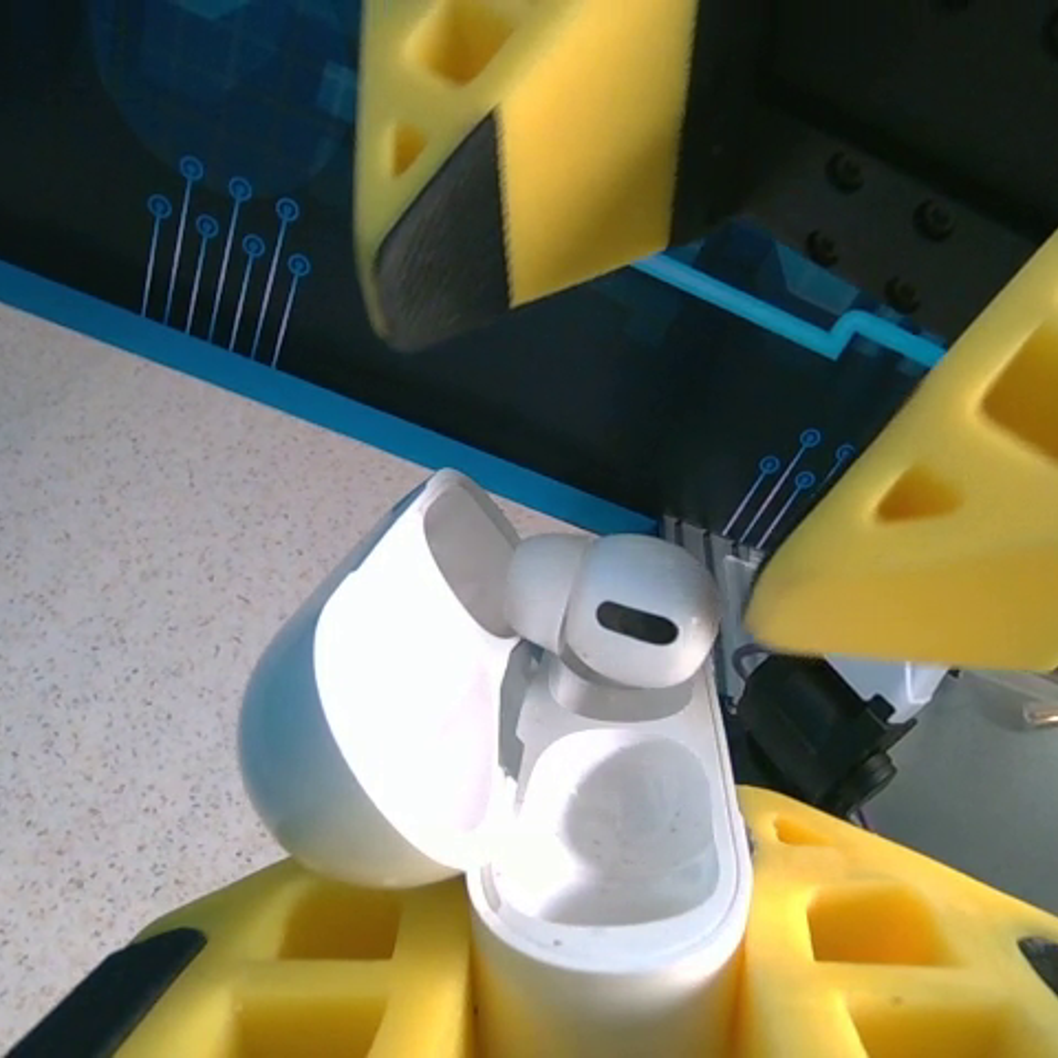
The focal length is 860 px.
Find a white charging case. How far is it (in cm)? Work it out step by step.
Location: (411, 750)
Opposite edges: (327, 584), (733, 998)
Size in pixels = √((733 − 327)² + (998 − 584)²) = 580 px
Real size ≈ 4.5 cm
Depth = focal length × real size ÷ size in pixels = 860 × 4.5 ÷ 580 = 6.7 cm
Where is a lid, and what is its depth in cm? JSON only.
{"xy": [415, 640], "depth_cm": 7.4}
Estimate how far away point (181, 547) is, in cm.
53.0
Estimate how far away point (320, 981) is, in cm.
6.2
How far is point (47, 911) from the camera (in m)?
0.354
